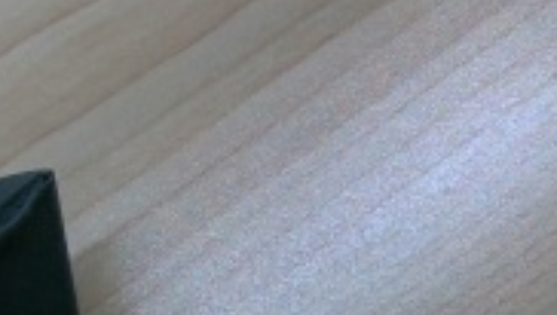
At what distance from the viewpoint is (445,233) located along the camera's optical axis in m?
0.099

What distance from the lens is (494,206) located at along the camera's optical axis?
0.100 meters

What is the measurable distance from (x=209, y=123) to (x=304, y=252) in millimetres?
27

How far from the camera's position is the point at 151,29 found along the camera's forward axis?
0.120 meters

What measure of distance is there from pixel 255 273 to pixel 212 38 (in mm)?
43

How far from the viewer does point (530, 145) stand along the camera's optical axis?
0.104 meters

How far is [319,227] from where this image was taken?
0.101m

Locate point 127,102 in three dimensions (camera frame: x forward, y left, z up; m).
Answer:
(0.114, 0.025, 0.009)

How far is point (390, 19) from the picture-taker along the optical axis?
0.117 meters

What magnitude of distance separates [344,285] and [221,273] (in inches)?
0.72

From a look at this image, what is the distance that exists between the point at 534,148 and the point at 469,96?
0.045 ft

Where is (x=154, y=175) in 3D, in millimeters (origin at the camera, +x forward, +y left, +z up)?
(107, 19, -3)

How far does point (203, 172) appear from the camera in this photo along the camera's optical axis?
107 millimetres

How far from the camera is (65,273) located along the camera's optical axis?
0.278 feet

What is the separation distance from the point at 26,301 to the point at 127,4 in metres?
0.064

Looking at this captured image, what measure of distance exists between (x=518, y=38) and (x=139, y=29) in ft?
0.217

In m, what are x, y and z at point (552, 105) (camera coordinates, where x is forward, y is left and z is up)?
(0.107, -0.046, 0.009)

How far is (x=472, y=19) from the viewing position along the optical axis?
11.6cm
